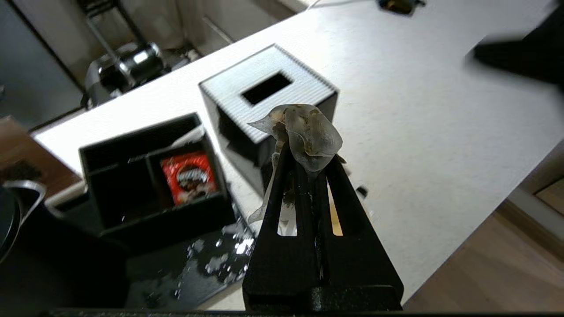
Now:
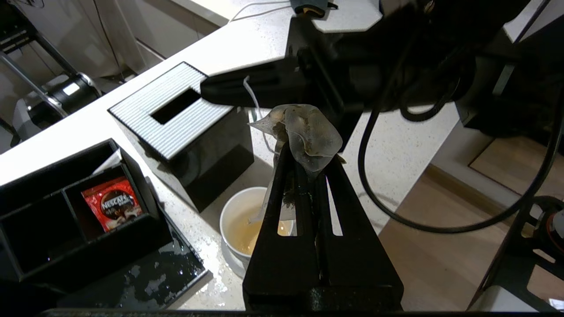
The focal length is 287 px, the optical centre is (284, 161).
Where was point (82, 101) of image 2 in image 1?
[148, 70]
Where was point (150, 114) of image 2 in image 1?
[241, 93]
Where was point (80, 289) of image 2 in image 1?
[147, 254]
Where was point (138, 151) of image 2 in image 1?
[214, 128]
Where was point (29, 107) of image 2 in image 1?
[99, 70]
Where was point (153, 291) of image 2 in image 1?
[215, 269]
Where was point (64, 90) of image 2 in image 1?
[134, 57]
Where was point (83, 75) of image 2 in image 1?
[152, 45]
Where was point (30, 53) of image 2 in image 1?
[108, 19]
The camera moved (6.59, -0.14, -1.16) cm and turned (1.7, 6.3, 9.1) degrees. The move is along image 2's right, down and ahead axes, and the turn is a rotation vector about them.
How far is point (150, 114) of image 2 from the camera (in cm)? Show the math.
In image 1: (241, 93)
Lens distortion: small
With the camera's turn undone = (241, 93) rotated by (-1.7, -6.3, -9.1) degrees = (199, 111)
Disparity in x = 199 - 150 = 49 px
Pixels from centre = 199 - 284 = -85 px
Depth = (focal length · move right - pixels from centre · move ahead) / disparity = (287 · 6.59 - (-85) · (-1.16)) / 49 = (1891.33 - 98.6) / 49 = 1792.73 / 49 = 36.6 cm
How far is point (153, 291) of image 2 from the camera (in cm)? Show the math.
In image 1: (215, 269)
Lens distortion: small
With the camera's turn undone = (215, 269) rotated by (-1.7, -6.3, -9.1) degrees = (199, 295)
Disparity in x = 199 - 153 = 46 px
Pixels from centre = 199 - 284 = -85 px
Depth = (focal length · move right - pixels from centre · move ahead) / disparity = (287 · 6.59 - (-85) · (-1.16)) / 46 = (1891.33 - 98.6) / 46 = 1792.73 / 46 = 39.0 cm
